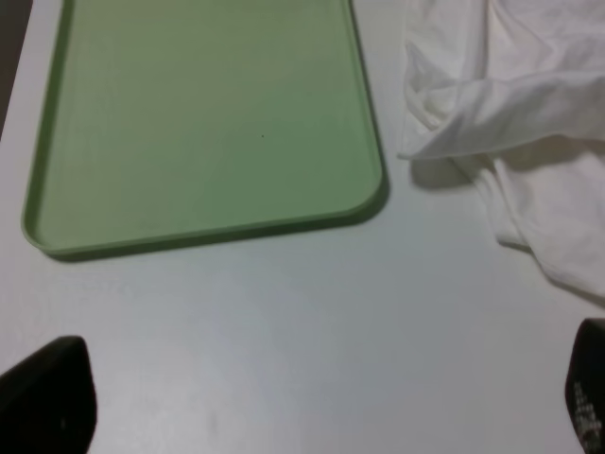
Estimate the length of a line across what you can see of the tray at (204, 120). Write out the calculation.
True span ≈ 22.9 cm
Edges: (40, 128), (373, 128)
Apparent span = 373 − 40 = 333 px
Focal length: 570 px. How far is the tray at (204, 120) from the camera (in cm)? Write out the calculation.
Depth = focal length × true span ÷ apparent span = 570 × 22.9 ÷ 333 = 39.2 cm
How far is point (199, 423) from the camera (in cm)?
30.0
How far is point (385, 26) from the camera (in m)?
0.42
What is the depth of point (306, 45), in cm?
42.5
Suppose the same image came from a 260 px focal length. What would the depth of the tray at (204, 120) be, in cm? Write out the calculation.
Depth = focal length × true span ÷ apparent span = 260 × 22.9 ÷ 333 = 17.9 cm
